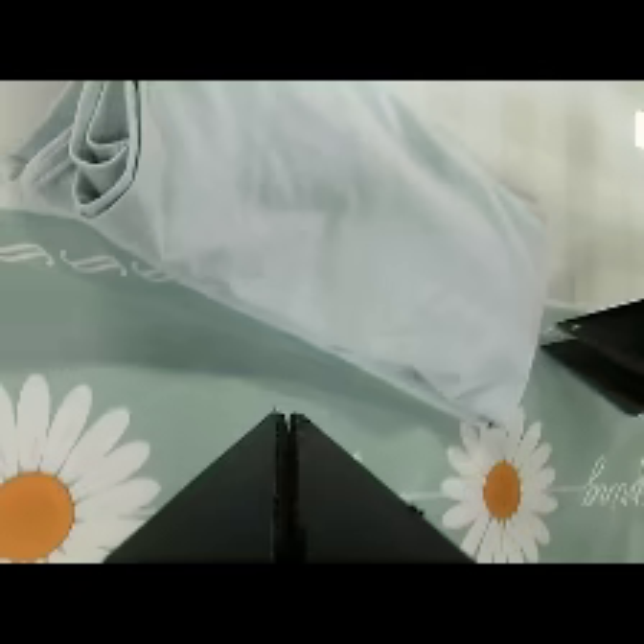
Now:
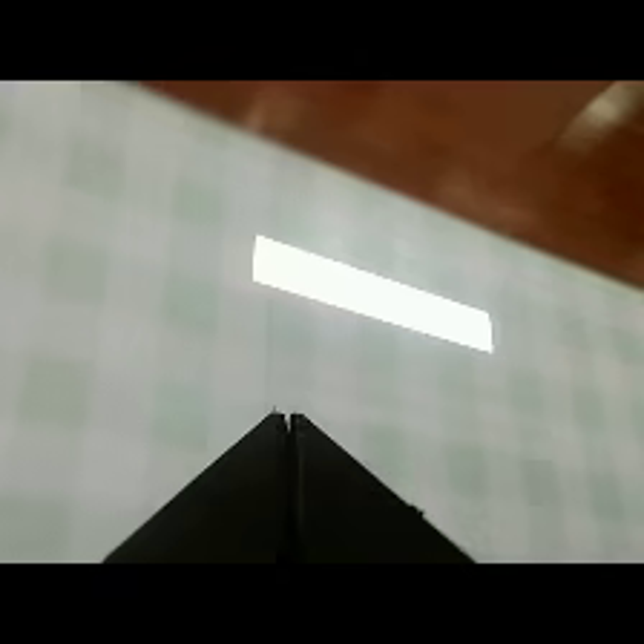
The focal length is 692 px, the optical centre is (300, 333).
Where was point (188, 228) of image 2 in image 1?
out of view
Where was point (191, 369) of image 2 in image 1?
out of view
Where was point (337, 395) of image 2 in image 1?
out of view
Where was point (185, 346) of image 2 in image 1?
out of view
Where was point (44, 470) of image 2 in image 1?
out of view
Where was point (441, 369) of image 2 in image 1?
out of view
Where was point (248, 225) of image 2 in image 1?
out of view
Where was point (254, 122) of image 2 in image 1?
out of view
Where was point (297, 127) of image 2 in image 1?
out of view
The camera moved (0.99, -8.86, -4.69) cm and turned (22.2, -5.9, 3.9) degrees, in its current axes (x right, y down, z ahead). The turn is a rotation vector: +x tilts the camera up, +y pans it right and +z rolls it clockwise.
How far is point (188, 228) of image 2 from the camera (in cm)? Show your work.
Same point in image 1: out of view, so can't triangulate
Depth by eye ≈ 48.7 cm
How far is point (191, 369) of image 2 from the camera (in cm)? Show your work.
Same point in image 1: out of view, so can't triangulate
Depth by eye ≈ 44.5 cm
